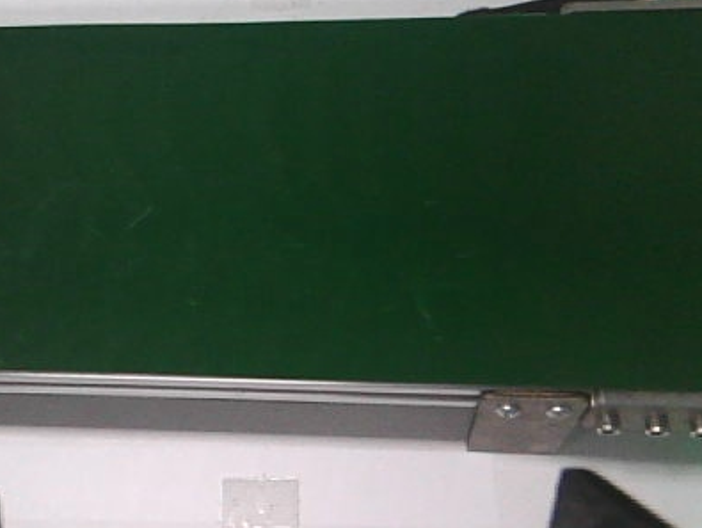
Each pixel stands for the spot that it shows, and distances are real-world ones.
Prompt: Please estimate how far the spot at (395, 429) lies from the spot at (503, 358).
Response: about 7.2 cm

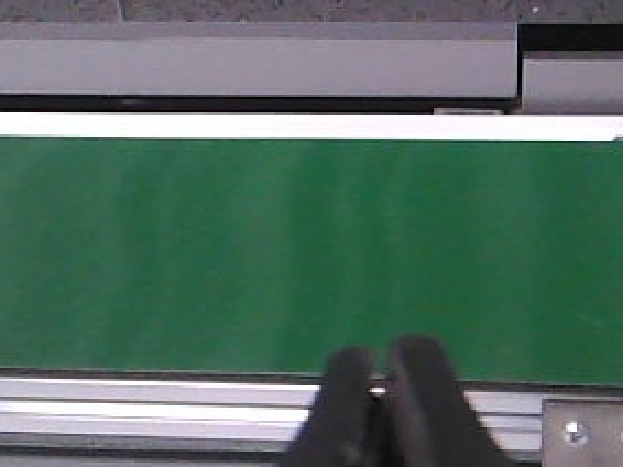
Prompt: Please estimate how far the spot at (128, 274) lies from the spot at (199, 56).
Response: about 28.2 cm

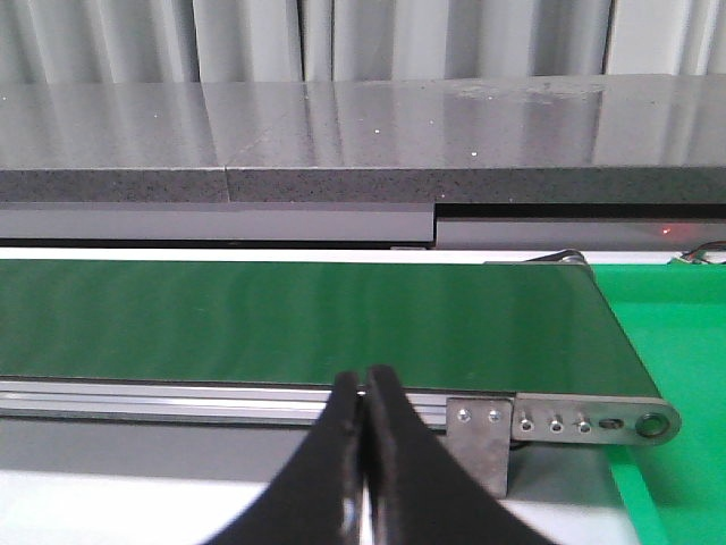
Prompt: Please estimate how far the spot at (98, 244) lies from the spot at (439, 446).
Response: about 65.0 cm

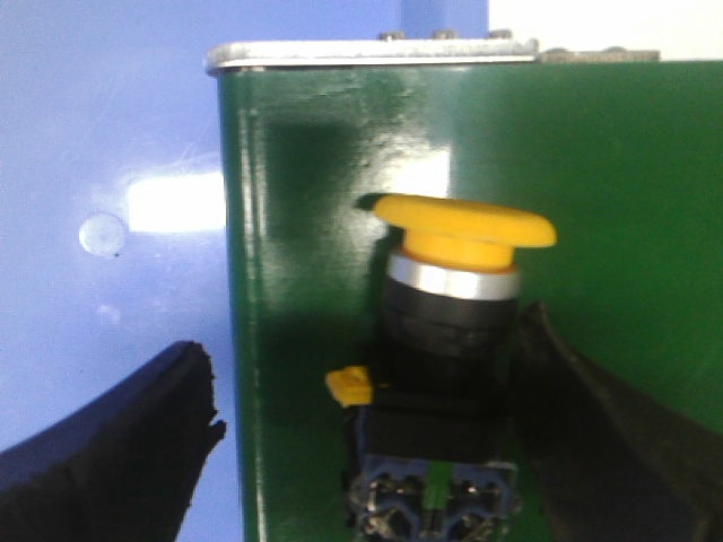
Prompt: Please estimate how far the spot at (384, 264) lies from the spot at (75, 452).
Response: about 8.4 cm

